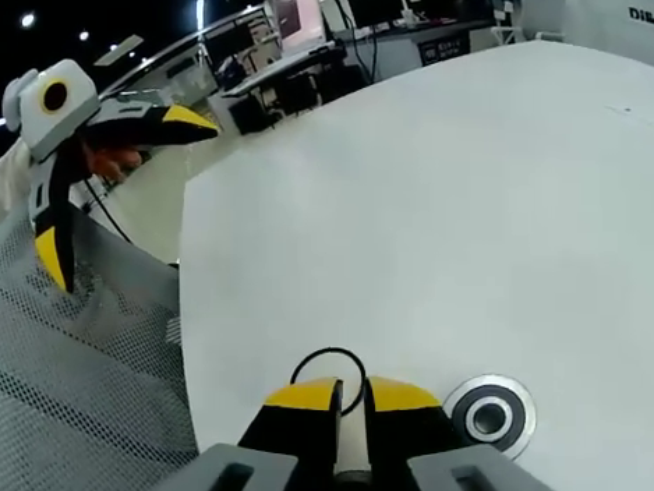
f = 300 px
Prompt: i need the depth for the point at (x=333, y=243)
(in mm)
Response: 228

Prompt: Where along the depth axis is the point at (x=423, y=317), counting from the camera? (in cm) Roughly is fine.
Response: 15

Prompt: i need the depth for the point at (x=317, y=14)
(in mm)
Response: 530

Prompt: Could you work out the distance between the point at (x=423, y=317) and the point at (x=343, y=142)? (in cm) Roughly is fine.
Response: 28

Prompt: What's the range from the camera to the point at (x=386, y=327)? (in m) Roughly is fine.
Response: 0.16

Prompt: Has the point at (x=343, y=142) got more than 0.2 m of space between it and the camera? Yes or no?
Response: yes

